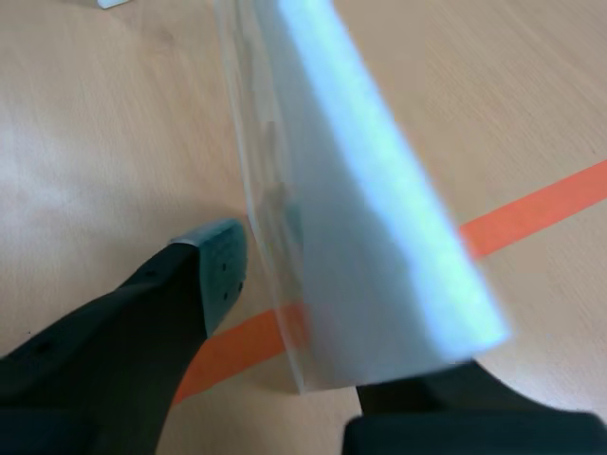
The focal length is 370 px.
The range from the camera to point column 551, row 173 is 22 cm.
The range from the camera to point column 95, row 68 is 24 cm.
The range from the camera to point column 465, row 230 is 20 cm.
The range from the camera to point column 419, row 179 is 21 cm.
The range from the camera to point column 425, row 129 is 23 cm.
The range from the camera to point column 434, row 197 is 21 cm.
